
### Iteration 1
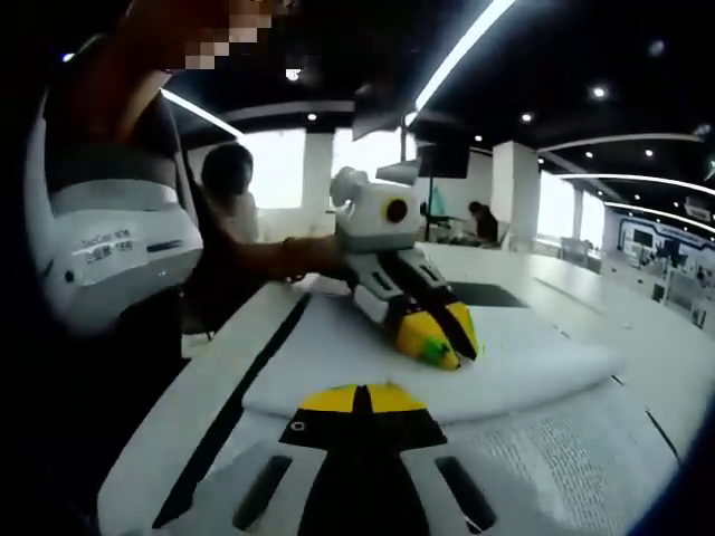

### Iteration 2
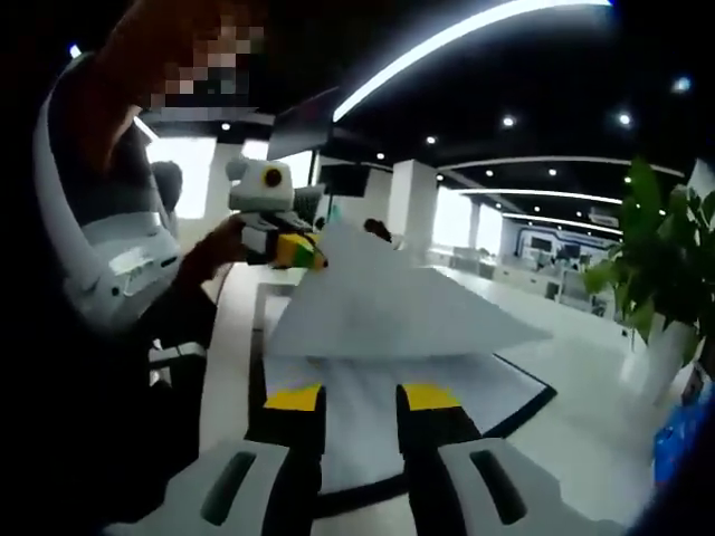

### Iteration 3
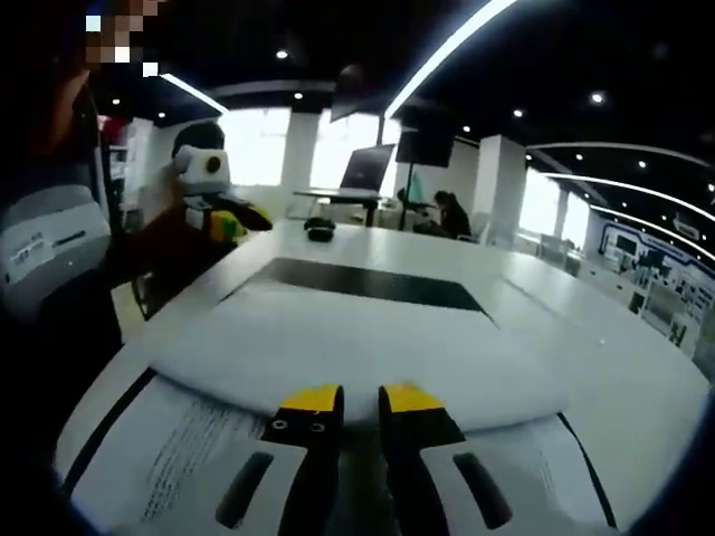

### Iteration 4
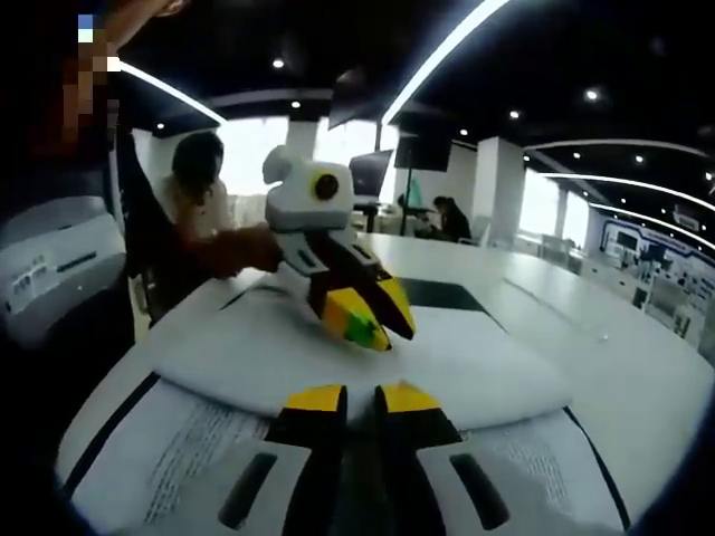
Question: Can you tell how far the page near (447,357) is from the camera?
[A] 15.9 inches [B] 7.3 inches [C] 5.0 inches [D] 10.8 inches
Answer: [B] 7.3 inches

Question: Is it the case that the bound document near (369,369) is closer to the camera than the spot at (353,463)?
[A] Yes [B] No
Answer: [B] No

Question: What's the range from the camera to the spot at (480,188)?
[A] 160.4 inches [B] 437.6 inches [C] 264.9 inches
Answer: [A] 160.4 inches

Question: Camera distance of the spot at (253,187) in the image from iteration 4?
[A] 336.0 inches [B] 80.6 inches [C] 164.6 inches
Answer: [C] 164.6 inches

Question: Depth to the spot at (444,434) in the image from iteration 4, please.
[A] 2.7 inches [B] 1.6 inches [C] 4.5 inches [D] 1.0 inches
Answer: [A] 2.7 inches

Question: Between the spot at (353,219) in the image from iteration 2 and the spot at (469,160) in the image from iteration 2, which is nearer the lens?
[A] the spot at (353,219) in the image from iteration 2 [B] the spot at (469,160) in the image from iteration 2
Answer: [B] the spot at (469,160) in the image from iteration 2

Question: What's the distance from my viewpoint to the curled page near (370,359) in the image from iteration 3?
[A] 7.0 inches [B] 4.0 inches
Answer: [A] 7.0 inches

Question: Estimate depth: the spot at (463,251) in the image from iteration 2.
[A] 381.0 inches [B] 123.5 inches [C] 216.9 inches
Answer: [B] 123.5 inches

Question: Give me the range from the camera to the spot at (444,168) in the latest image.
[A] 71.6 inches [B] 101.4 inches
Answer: [A] 71.6 inches

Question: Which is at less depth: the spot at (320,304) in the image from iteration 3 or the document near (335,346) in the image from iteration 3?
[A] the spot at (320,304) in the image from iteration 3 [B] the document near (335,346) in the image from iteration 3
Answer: [B] the document near (335,346) in the image from iteration 3

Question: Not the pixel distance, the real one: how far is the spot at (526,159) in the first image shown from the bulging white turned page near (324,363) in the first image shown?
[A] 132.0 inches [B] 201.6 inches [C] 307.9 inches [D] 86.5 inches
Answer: [B] 201.6 inches

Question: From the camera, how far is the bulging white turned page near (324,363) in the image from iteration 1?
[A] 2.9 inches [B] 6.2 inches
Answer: [B] 6.2 inches

